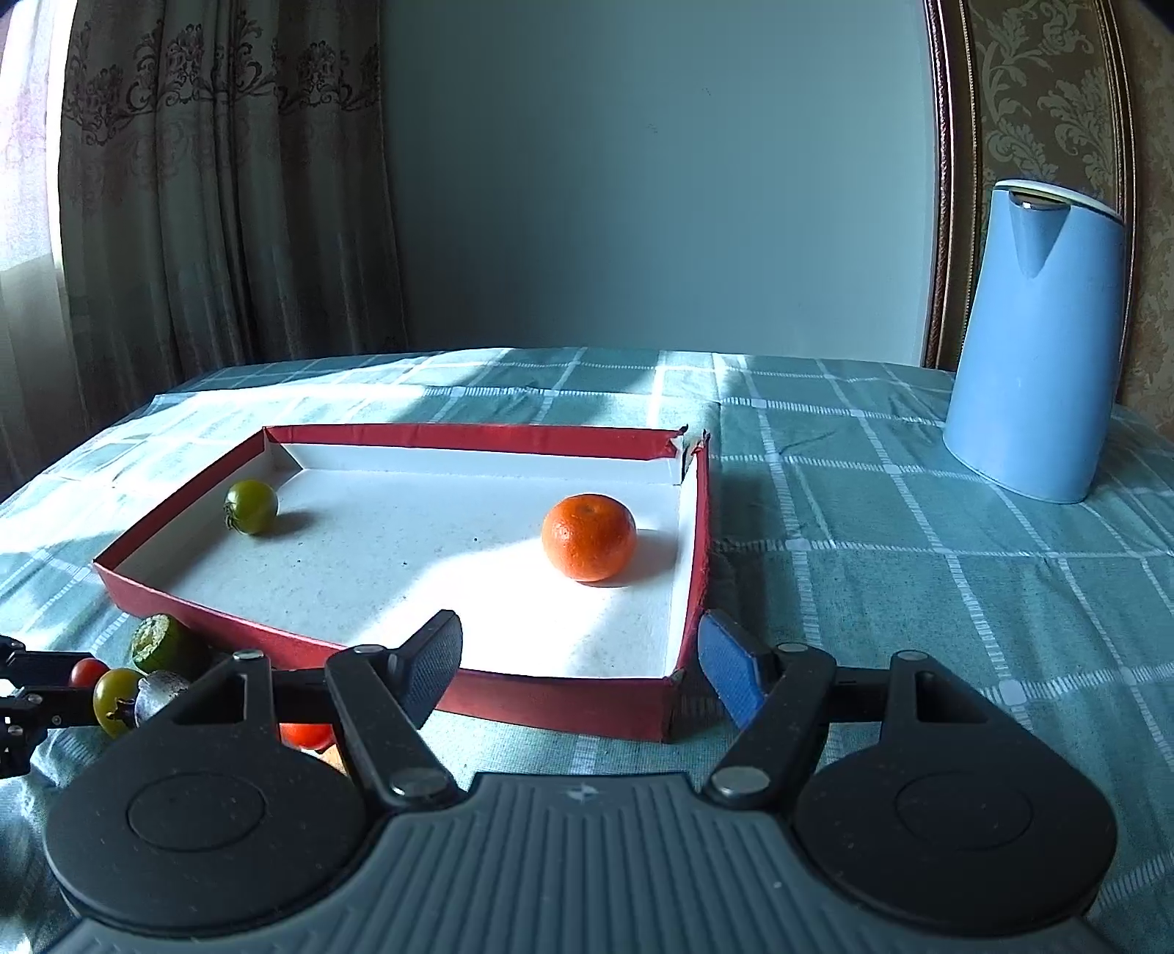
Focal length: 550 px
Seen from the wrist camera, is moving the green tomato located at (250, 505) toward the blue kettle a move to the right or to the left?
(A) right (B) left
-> A
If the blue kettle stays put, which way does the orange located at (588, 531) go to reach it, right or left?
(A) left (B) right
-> B
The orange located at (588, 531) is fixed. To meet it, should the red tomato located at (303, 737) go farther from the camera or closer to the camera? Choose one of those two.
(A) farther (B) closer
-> A
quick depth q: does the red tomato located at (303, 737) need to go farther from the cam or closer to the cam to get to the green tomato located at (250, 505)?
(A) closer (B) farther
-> B
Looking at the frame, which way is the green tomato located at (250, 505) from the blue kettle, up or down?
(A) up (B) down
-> B
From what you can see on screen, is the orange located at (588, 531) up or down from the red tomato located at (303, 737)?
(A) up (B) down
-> A
